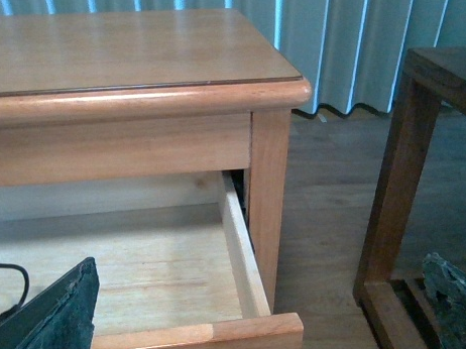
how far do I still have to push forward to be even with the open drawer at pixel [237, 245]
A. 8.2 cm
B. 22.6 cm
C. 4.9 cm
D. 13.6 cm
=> B
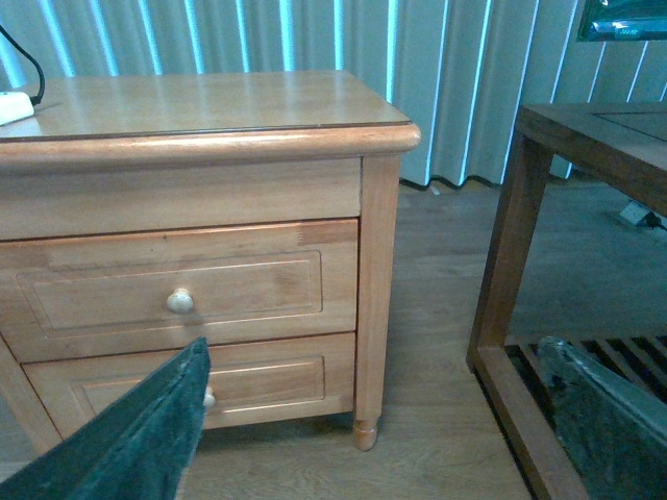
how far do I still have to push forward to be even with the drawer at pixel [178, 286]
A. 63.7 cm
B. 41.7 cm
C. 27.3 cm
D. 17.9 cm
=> C
